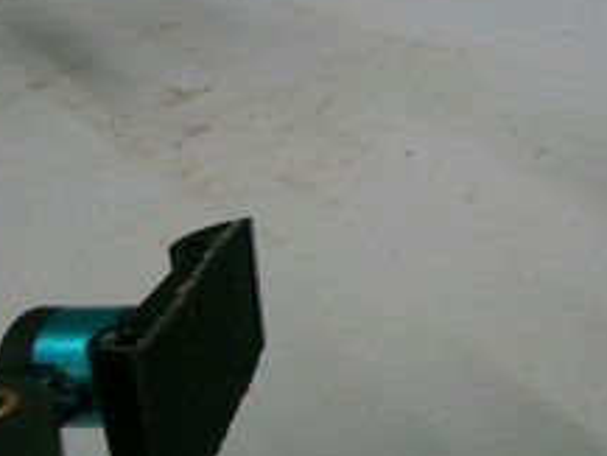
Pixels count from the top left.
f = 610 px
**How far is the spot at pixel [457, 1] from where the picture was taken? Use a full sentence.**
The spot at pixel [457, 1] sits 29.2cm from the camera.

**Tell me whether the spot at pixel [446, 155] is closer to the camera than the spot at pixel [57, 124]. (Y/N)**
Y.

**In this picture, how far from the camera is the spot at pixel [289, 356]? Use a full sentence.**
The distance between the camera and the spot at pixel [289, 356] comes out to 15.7cm.

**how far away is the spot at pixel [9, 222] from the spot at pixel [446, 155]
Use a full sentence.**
The direct distance between the spot at pixel [446, 155] and the spot at pixel [9, 222] works out to 14.8cm.

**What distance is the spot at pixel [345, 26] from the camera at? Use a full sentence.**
In this image, the depth of the spot at pixel [345, 26] is roughly 29.1cm.

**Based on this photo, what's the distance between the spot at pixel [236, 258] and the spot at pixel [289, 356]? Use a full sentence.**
The vector from the spot at pixel [236, 258] to the spot at pixel [289, 356] has a length of 6.6cm.

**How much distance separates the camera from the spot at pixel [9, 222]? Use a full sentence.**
In camera coordinates, the spot at pixel [9, 222] has a depth of 22.2cm.

